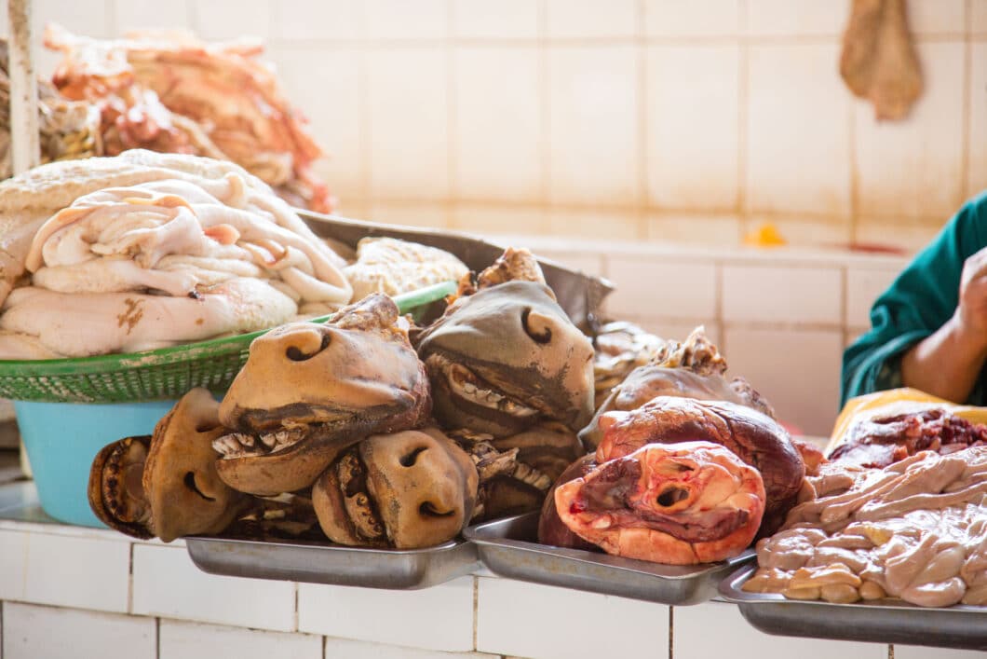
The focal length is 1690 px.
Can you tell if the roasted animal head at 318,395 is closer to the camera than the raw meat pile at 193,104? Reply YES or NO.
YES

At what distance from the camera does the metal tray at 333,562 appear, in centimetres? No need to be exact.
~142 cm

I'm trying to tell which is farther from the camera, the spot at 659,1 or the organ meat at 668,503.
the spot at 659,1

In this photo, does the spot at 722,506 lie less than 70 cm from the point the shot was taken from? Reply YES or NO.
NO

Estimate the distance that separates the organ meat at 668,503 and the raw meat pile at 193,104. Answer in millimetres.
~1553 mm

